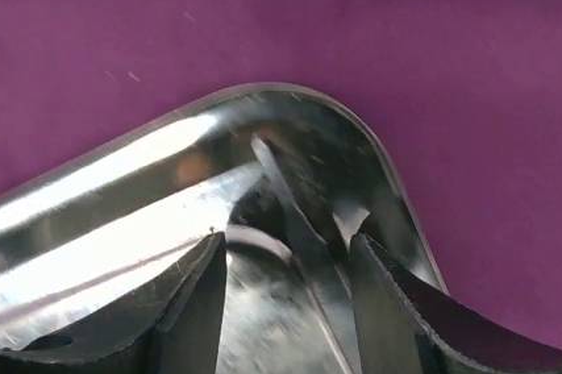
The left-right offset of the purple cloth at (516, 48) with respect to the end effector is 5.9cm to the right.
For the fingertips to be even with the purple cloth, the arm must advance 3.0cm.
